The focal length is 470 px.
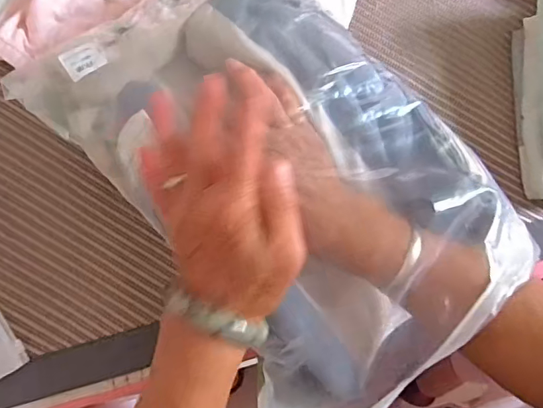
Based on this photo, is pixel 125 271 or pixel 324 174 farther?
pixel 125 271

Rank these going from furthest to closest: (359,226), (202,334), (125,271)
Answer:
(125,271)
(359,226)
(202,334)

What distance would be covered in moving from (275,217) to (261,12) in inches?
7.71

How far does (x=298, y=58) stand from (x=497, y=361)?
0.266m

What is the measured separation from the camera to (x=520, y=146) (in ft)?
1.655

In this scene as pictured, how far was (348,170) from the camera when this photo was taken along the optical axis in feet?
1.256

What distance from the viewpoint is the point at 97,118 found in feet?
1.276

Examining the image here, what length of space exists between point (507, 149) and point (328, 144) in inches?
9.98

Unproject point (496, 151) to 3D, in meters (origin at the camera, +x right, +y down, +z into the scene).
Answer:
(0.247, -0.059, 0.515)

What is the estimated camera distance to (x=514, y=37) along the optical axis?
52.6cm

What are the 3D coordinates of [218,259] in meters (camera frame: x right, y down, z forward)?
(-0.031, 0.032, 0.282)

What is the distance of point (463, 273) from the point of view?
0.335 meters

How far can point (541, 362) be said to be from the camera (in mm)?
326

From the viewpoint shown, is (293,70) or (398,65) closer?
(293,70)

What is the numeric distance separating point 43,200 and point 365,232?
35.5 cm

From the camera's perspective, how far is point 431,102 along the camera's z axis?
524 millimetres

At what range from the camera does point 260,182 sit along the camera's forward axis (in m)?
0.287

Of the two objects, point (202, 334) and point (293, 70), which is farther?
point (293, 70)

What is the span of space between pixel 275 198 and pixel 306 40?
161 mm

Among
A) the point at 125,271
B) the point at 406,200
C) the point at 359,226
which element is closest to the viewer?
the point at 359,226

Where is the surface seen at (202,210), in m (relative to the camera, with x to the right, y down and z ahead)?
(-0.042, 0.003, 0.287)

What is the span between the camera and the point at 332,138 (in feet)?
1.234

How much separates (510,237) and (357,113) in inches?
5.74
